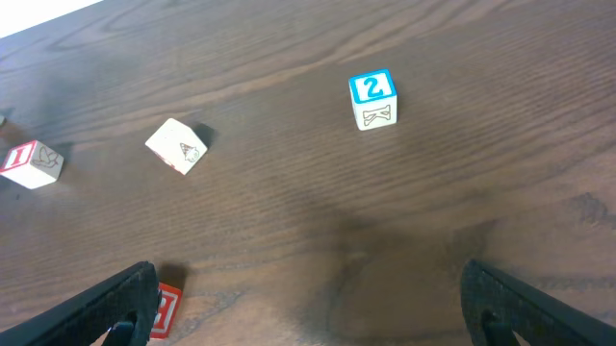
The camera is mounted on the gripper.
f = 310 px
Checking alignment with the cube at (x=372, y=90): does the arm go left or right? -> The cube at (x=372, y=90)? right.
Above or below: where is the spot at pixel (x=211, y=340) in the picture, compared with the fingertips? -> In the picture, the spot at pixel (x=211, y=340) is below the fingertips.
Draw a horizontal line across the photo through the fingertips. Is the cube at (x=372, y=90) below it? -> No.
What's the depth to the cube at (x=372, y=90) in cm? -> Close to 22.2 centimeters.
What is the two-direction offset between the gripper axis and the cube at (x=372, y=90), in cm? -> Move the gripper 4.7 centimeters right and 3.1 centimeters up.
